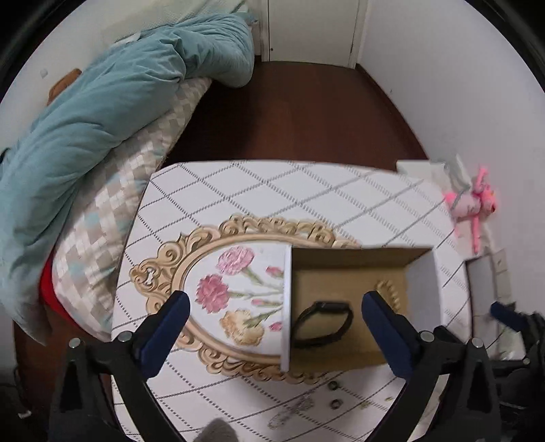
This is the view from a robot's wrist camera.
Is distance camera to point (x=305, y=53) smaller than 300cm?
yes
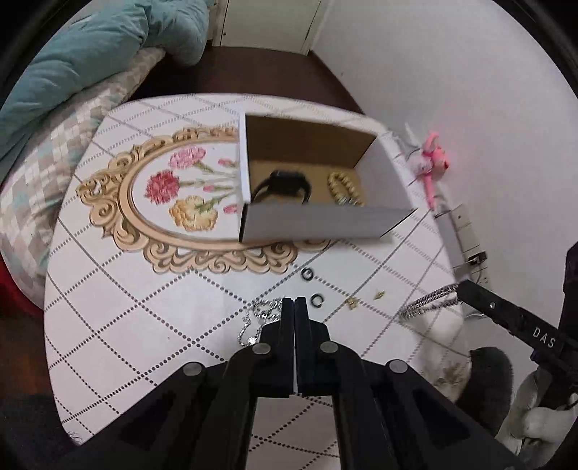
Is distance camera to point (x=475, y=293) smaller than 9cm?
no
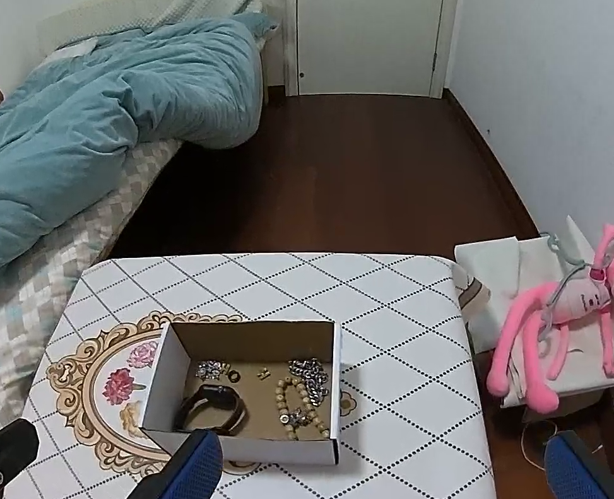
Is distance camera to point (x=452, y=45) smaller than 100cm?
no
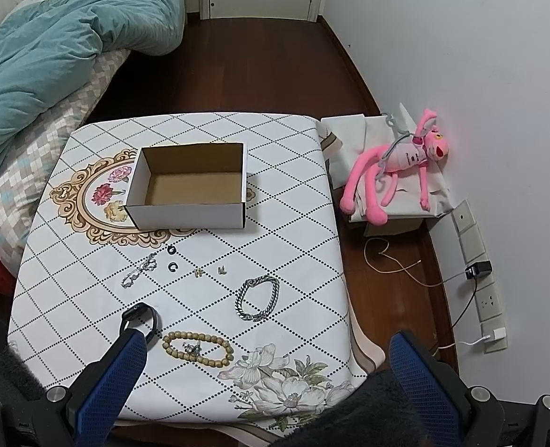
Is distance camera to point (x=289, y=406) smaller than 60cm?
yes
